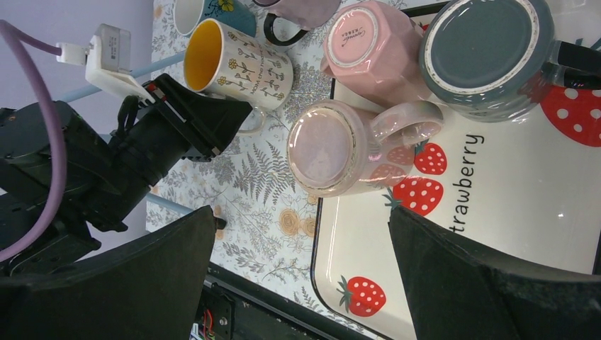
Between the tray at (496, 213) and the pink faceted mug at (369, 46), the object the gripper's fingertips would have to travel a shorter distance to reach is the pink faceted mug.
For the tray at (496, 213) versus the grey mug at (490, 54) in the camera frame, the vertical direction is down.
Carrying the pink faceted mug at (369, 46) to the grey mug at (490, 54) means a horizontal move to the right in the frame.
